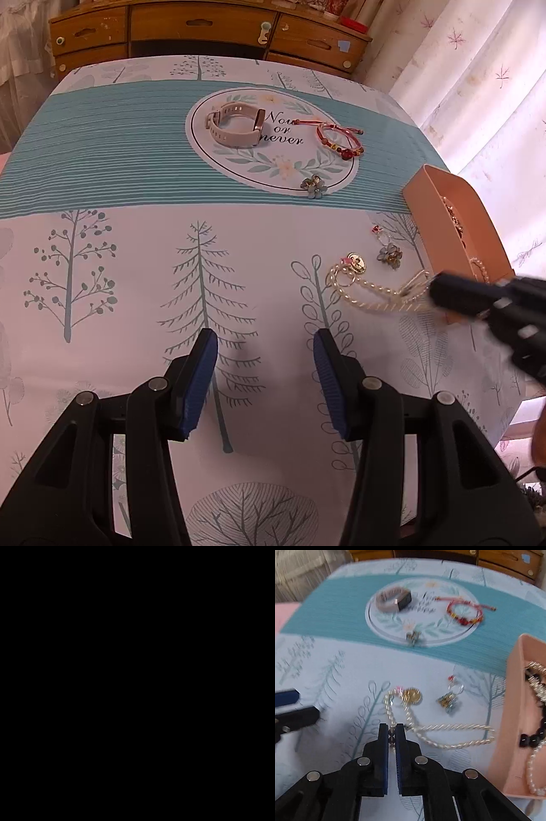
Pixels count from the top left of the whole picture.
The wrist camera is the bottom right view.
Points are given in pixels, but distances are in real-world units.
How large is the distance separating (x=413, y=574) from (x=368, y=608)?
0.510ft

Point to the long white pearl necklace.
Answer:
(438, 733)

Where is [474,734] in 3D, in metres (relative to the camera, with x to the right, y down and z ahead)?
(0.071, 0.052, 0.161)

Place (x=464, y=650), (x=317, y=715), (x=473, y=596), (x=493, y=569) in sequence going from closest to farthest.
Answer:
1. (x=317, y=715)
2. (x=464, y=650)
3. (x=473, y=596)
4. (x=493, y=569)

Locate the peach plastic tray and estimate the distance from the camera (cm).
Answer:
(512, 708), 14.2 cm

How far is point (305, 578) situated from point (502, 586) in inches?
58.56

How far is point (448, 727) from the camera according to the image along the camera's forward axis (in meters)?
0.167

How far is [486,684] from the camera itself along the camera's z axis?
0.185 metres

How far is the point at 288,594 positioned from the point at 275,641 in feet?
5.224

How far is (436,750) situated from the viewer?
0.515ft

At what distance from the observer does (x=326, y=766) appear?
0.155 meters

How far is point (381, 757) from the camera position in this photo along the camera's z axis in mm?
81

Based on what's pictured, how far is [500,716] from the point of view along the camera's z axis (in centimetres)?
16.6

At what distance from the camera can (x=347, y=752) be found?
6.37 inches

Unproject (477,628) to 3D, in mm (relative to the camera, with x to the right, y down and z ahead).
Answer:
(106, -88, 226)

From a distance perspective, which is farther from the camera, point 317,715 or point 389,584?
point 389,584

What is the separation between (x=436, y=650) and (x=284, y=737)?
0.250m

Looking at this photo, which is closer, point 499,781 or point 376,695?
point 499,781

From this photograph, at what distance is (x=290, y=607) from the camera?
58.9cm
